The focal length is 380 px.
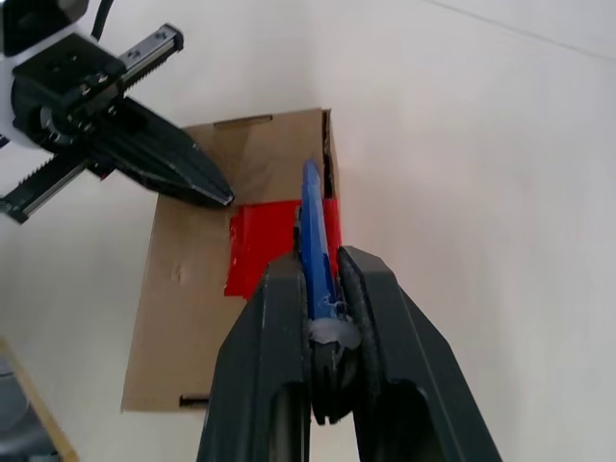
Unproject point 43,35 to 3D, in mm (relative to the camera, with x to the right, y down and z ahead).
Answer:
(-102, -77, 148)

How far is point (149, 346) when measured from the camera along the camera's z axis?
0.138 meters

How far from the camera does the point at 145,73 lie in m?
0.176

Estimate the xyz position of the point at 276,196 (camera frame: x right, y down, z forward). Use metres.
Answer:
(-0.011, -0.014, 0.156)

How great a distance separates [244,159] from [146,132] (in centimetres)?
4.3

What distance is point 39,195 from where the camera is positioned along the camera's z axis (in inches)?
5.98

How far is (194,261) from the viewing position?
152mm

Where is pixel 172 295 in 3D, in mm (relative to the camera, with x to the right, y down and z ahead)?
(-50, 26, 147)

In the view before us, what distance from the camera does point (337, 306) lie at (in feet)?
0.244

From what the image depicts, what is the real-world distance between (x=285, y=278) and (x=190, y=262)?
0.088m

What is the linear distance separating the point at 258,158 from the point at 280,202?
0.087 ft

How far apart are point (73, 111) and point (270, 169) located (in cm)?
7.9

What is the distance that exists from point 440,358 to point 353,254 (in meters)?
0.032

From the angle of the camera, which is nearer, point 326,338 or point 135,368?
point 326,338

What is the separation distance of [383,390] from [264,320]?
0.87 inches

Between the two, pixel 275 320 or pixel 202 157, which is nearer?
pixel 275 320

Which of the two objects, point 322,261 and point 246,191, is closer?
point 322,261

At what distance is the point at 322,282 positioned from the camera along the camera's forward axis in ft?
0.260

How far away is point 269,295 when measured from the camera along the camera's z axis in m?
0.071

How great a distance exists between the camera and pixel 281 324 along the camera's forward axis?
0.208 ft

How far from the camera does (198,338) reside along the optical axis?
13.5 centimetres
